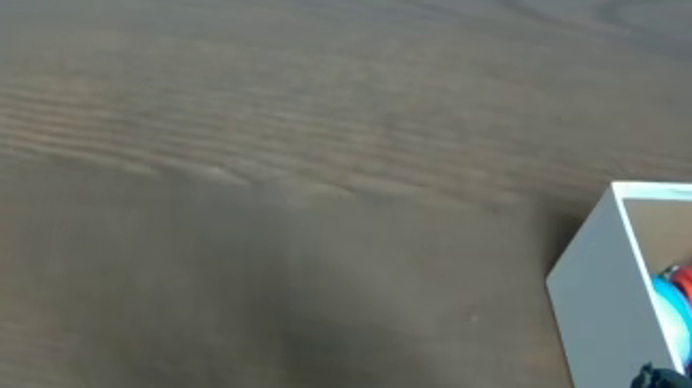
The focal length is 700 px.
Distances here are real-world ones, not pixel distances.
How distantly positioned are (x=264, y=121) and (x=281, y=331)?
167 mm

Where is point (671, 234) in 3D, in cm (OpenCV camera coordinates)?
(18.4, 2.3, 41.1)

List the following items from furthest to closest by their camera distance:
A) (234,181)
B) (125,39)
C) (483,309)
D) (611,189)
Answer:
(125,39), (234,181), (483,309), (611,189)

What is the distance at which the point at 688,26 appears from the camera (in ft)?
2.102

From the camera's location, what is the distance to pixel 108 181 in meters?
0.456

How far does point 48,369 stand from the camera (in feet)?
1.228

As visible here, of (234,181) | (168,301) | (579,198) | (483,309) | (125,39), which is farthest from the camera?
(125,39)

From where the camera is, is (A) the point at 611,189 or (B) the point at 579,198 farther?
(B) the point at 579,198

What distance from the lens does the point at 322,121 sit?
0.514 metres

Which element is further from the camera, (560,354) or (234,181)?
(234,181)

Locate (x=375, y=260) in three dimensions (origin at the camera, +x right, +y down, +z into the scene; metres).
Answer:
(0.018, 0.042, 0.447)

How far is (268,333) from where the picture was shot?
40.6 centimetres

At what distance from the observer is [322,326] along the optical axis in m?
0.413

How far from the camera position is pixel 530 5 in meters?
0.633

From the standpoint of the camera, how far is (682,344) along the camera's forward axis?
0.378 m

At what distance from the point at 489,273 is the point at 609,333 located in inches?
3.73

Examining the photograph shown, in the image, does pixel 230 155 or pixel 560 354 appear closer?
pixel 560 354

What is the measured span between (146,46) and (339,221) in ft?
0.722

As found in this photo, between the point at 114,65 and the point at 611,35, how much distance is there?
424 mm

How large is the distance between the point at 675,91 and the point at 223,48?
370mm

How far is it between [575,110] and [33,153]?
1.331ft

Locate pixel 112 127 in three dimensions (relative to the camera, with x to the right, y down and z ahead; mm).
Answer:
(-167, -47, 484)

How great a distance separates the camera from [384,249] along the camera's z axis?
45.2 cm
